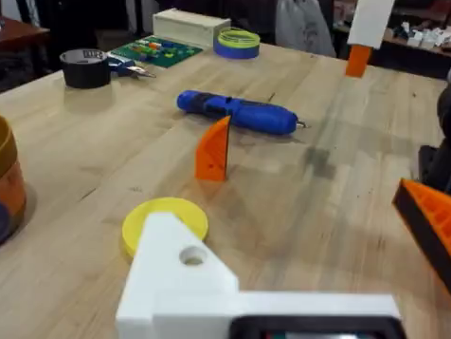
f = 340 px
1. In this picture, how far from the camera is the blue screwdriver at (x=261, y=117)?
A: 6.6 inches B: 11.9 inches C: 21.5 inches D: 38.6 inches
C
2. narrower than 3 inches, the blue screwdriver at (x=261, y=117)?
A: No B: Yes
B
3. The blue screwdriver at (x=261, y=117) — real length?
A: 8.8 inches B: 4.2 inches
A
